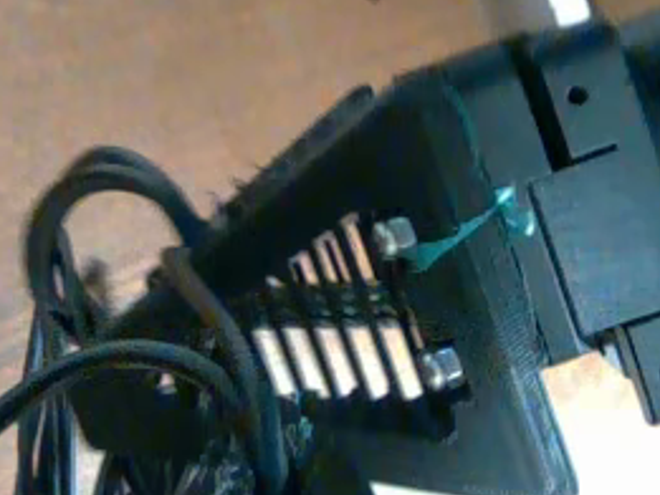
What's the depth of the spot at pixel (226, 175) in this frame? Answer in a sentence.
The spot at pixel (226, 175) lies at roughly 45.0 centimetres from the camera.
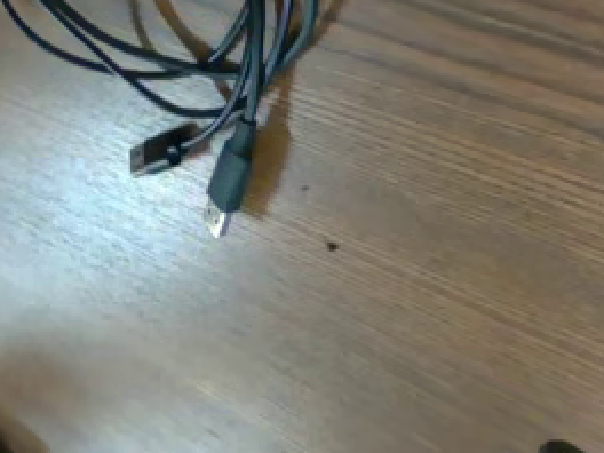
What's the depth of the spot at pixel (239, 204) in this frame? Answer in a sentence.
The spot at pixel (239, 204) lies at roughly 29.0 centimetres from the camera.
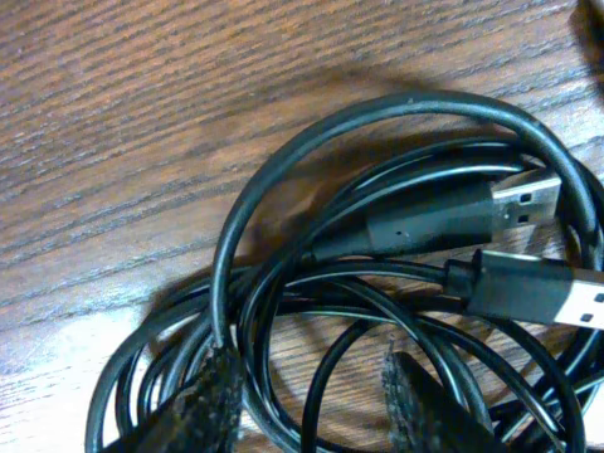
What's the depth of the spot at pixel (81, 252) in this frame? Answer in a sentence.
The spot at pixel (81, 252) lies at roughly 10.3 centimetres from the camera.
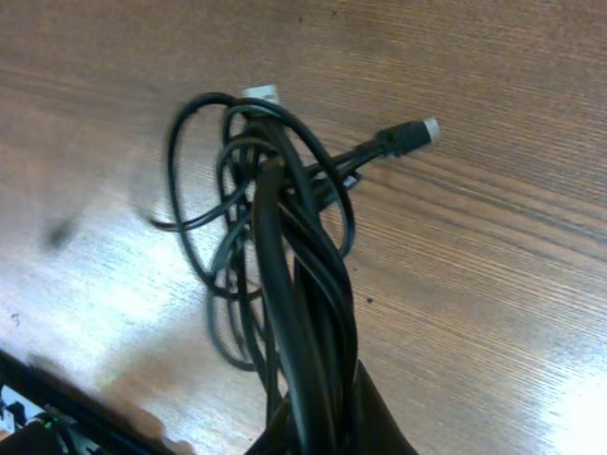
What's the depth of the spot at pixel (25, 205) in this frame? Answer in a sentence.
The spot at pixel (25, 205) lies at roughly 43.9 centimetres from the camera.
